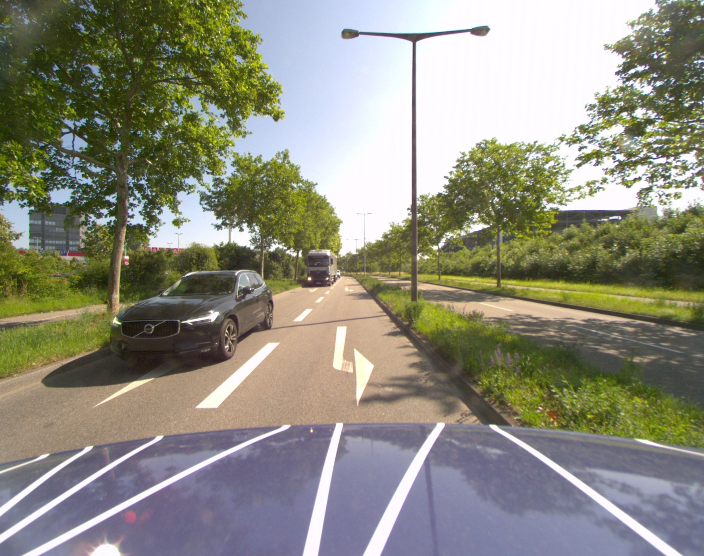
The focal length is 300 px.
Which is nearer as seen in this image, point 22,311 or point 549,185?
point 22,311

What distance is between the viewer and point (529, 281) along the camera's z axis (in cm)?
3425

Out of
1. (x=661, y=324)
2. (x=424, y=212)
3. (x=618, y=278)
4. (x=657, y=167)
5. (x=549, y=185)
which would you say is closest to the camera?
(x=661, y=324)

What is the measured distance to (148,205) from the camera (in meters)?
10.0

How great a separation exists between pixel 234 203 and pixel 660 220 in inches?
1489

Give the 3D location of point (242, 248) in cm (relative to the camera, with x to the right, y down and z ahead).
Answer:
(-1410, -372, 3763)

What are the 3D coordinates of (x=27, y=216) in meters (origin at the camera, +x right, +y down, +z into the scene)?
(-9.02, -1.71, 7.91)

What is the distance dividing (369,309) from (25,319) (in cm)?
1341

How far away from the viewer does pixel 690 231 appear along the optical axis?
20688mm

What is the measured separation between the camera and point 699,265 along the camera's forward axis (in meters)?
19.4

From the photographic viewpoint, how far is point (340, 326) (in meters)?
9.16

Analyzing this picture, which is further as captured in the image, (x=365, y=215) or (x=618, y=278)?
(x=365, y=215)

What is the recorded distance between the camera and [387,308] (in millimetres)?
11626

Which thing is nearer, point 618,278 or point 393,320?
point 393,320

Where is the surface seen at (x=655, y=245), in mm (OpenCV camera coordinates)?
(23494, -2504, 24365)

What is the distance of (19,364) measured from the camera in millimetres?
4565

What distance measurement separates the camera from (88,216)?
1056 cm

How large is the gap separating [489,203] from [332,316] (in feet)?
65.8

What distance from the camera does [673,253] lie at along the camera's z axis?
69.2 ft

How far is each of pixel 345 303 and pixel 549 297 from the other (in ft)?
35.6

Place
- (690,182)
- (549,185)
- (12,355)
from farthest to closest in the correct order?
(549,185) > (690,182) > (12,355)

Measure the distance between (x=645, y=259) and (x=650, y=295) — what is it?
8134 millimetres

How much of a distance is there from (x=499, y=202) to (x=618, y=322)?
49.5ft
